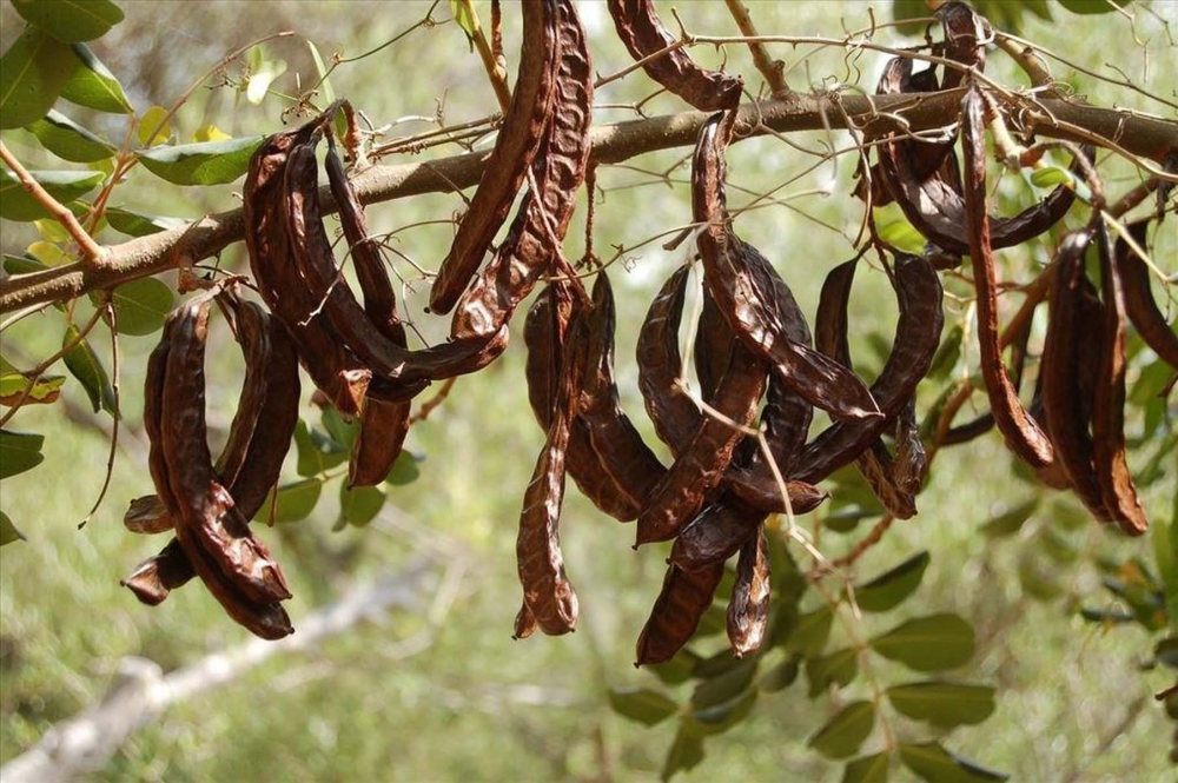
Query: How far is the carob pod at pixel [551, 489] from where the picture was taken? Roughly is fine.
Result: Approximately 88 cm
Query: The curved seed pod at pixel [986, 303] is how far from the camera? Roughly is fine.
Result: Approximately 84 cm
Query: How far is the brown seed pod at pixel [1113, 403] from where the picture was taken? Roughly is fine.
Result: Approximately 92 cm
Query: Distance between the green leaf at pixel [200, 160] and the brown seed pod at pixel [1113, 403] please
Roughly is fine.
Result: Approximately 42 cm
Query: What's the camera depth reading for the green leaf at pixel [200, 160]? Roughly is fine.
Result: Approximately 97 cm
